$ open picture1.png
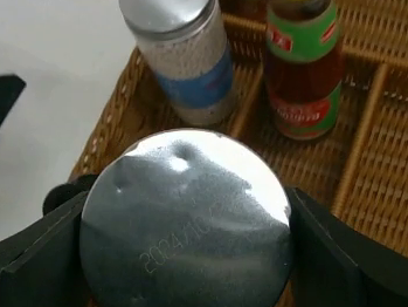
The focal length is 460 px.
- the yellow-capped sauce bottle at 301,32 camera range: 0.238 m.
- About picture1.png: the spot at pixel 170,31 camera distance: 0.264 m.
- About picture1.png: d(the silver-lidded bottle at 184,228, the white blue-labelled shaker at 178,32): 0.173 m.
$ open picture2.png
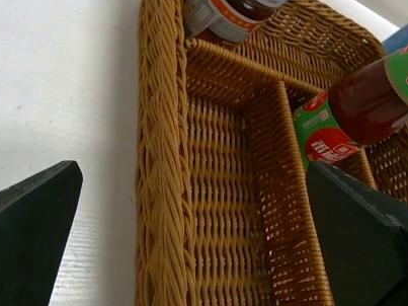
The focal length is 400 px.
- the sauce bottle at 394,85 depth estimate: 0.245 m.
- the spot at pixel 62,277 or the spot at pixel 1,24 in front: The spot at pixel 62,277.
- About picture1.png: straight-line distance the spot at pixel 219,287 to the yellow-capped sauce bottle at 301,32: 0.163 m.
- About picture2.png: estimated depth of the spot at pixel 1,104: 0.242 m.
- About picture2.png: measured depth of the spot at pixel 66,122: 0.261 m.
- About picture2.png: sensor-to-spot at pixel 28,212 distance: 0.110 m.
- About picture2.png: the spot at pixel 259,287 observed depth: 0.281 m.
